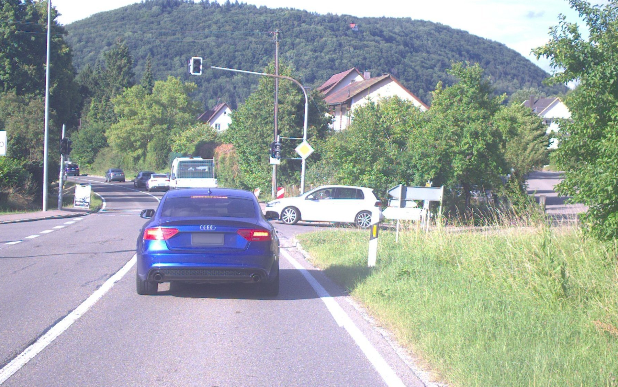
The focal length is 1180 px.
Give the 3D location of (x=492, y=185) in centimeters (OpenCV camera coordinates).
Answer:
(762, -32, 4883)

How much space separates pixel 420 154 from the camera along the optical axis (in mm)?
45673

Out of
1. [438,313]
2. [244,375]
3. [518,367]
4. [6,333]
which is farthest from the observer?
[438,313]

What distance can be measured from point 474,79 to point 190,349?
125ft

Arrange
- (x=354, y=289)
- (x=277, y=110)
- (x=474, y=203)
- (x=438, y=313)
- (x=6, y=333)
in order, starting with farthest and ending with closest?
1. (x=277, y=110)
2. (x=474, y=203)
3. (x=354, y=289)
4. (x=438, y=313)
5. (x=6, y=333)

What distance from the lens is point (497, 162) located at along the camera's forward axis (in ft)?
154

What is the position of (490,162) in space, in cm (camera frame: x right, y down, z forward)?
(714, -122, 4644)

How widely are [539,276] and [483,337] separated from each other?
5373mm

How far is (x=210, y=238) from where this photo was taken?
46.4 ft

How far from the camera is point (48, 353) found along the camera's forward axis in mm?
10073

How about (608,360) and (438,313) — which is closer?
(608,360)

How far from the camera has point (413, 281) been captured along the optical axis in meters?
15.0

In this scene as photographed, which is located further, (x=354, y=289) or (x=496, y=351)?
(x=354, y=289)

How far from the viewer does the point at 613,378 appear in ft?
25.4

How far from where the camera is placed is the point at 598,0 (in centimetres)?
1539

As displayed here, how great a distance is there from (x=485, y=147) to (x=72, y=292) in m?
31.9

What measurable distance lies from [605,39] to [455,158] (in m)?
30.1

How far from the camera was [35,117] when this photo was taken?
211 ft

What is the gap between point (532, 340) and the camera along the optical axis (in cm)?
977

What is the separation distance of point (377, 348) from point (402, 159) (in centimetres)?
3667

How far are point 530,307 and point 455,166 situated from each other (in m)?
35.2

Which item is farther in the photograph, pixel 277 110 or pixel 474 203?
pixel 277 110

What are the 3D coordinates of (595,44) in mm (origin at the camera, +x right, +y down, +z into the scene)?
(3914, -2020, 16108)
